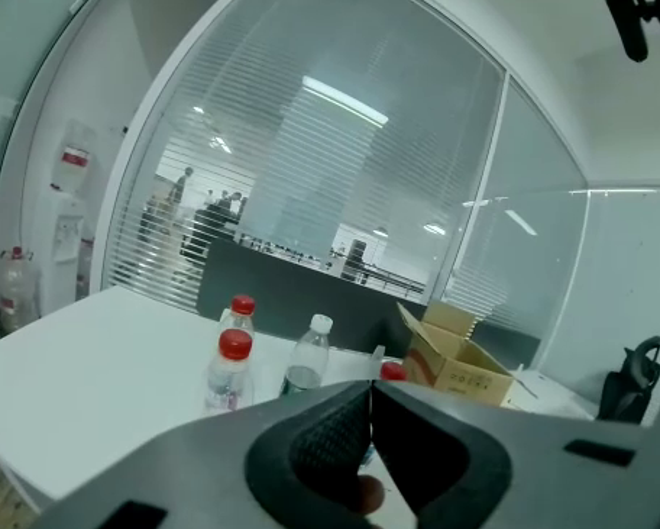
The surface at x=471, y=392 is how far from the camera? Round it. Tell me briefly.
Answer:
The range from the camera to the surface at x=471, y=392 is 35 centimeters.
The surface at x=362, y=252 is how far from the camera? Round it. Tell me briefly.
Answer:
The range from the camera to the surface at x=362, y=252 is 78 centimeters.
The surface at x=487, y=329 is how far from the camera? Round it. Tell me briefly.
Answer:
The range from the camera to the surface at x=487, y=329 is 89 centimeters.
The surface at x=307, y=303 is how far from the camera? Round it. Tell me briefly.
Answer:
The range from the camera to the surface at x=307, y=303 is 69 centimeters.
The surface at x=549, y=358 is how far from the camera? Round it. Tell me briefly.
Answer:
The range from the camera to the surface at x=549, y=358 is 107 centimeters.
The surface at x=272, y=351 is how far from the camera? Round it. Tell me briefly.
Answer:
The range from the camera to the surface at x=272, y=351 is 61 centimeters.
